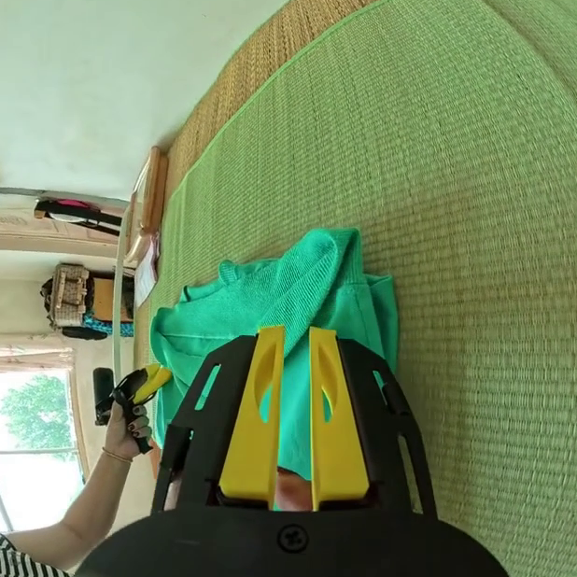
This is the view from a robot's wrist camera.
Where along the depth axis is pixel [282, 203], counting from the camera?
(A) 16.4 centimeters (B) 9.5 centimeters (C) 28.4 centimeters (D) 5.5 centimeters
(C) 28.4 centimeters
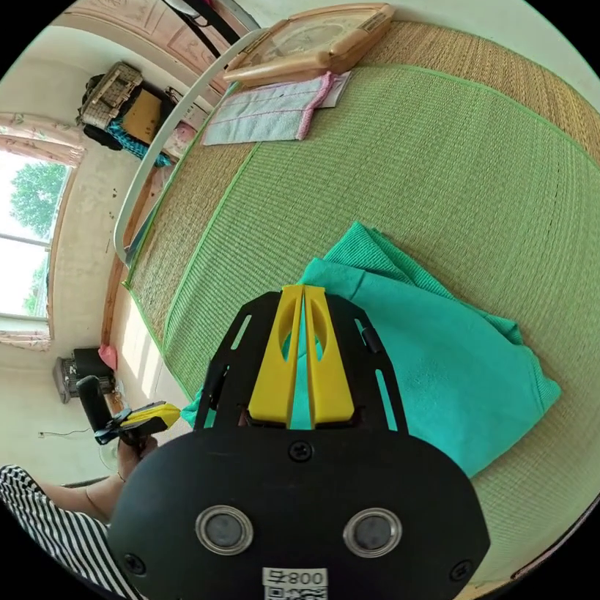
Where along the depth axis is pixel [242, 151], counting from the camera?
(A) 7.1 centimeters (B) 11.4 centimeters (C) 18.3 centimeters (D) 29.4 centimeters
(D) 29.4 centimeters
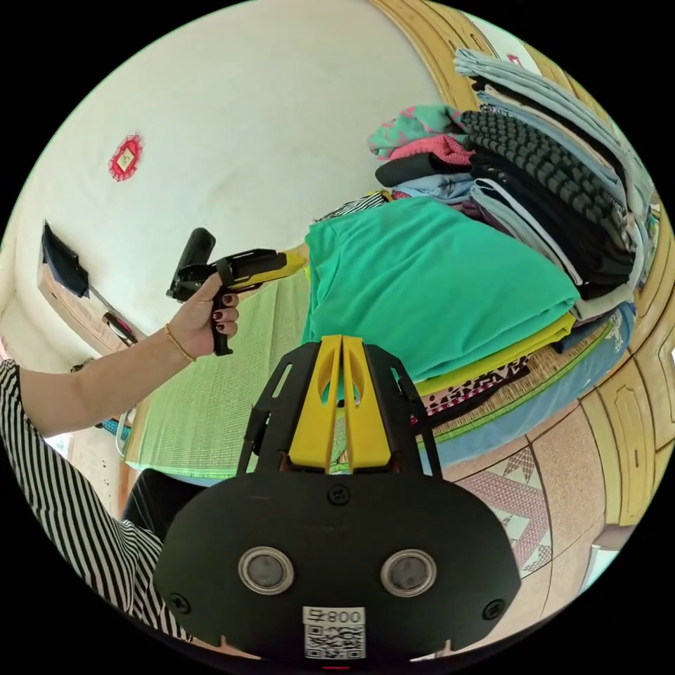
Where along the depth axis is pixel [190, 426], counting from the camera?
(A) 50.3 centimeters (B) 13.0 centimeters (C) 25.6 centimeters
(A) 50.3 centimeters
